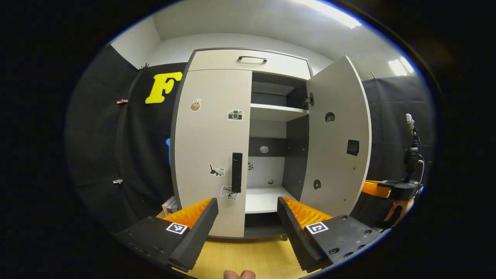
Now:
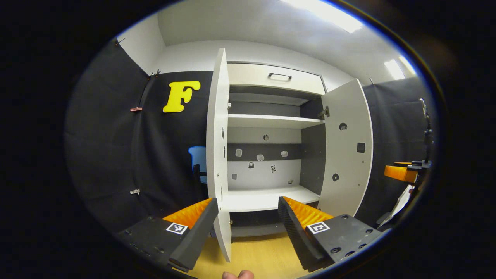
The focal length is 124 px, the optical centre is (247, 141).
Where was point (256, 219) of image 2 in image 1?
hidden
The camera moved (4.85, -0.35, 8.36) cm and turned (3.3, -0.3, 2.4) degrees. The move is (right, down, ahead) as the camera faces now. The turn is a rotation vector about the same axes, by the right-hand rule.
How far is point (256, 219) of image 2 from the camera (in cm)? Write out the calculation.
In image 1: hidden, so can't triangulate
Depth ≈ 61.2 cm
